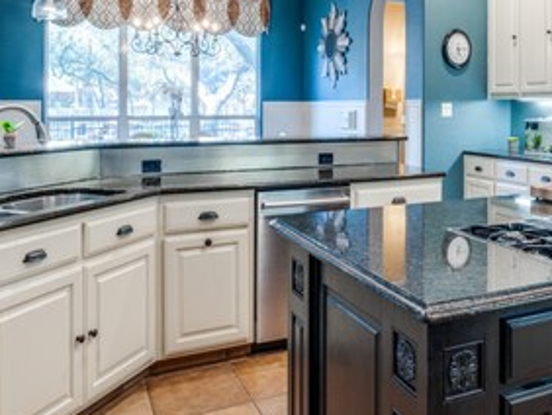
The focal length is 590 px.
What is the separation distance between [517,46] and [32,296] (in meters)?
3.92

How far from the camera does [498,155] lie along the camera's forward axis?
4.45 m

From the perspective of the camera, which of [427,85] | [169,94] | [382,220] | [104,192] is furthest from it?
[169,94]

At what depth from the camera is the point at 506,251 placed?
1.56 metres

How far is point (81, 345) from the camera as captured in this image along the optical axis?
258 cm

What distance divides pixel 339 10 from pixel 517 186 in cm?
303

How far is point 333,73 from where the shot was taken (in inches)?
258

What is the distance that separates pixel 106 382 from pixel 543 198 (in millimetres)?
2005

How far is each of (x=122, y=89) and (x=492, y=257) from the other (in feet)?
20.4

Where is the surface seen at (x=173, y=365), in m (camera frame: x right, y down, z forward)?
(-0.50, 0.78, 3.23)

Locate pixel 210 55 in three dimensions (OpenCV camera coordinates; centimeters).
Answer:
(-80, -190, 729)

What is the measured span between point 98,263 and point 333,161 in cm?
183

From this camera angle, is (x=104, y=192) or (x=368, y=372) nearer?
(x=368, y=372)

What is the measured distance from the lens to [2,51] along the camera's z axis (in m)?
6.41

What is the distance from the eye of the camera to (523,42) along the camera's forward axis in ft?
14.5

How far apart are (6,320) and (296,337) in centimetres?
101

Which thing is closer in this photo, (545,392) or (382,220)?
(545,392)

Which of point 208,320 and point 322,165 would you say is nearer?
point 208,320

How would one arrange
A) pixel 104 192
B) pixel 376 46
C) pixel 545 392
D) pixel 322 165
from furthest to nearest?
pixel 376 46
pixel 322 165
pixel 104 192
pixel 545 392

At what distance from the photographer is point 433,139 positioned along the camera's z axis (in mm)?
4746

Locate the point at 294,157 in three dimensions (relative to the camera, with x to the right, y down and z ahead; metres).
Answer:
(0.13, -0.34, 3.86)

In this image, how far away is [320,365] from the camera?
6.12ft

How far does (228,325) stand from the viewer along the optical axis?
3226mm
